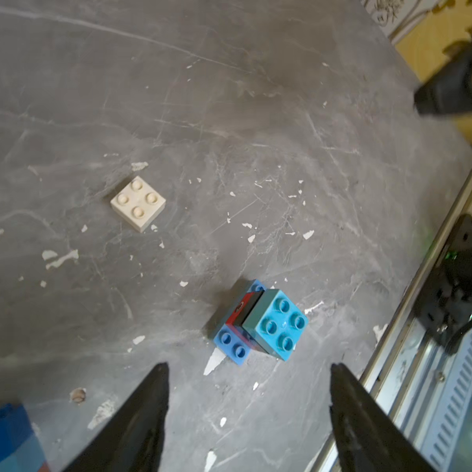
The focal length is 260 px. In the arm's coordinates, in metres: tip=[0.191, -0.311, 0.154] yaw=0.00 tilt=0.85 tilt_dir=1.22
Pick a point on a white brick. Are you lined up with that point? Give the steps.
White brick: pixel (137, 202)
Spot straight below the gripper: (183, 345)
Gap right in the image ≈ -0.049 m
Gap up in the image ≈ 0.107 m
Image right, in the arm's axes = (cos(yaw), sin(yaw)) = (cos(0.00), sin(0.00)) = (1.000, 0.000)
Image up, in the arm's axes = (-sin(yaw), cos(yaw)) = (0.000, 1.000)
Move = gap right · image right + gap up · image up = -0.049 · (1.000, 0.000) + 0.107 · (0.000, 1.000) = (-0.049, 0.107) m
Target = tip + move = (0.191, -0.311) + (-0.049, 0.107) = (0.142, -0.204) m
Length of the move = √((-0.049)² + 0.107²) = 0.118 m
Lined up (within 0.02 m)? 0.118 ≥ 0.02, so no
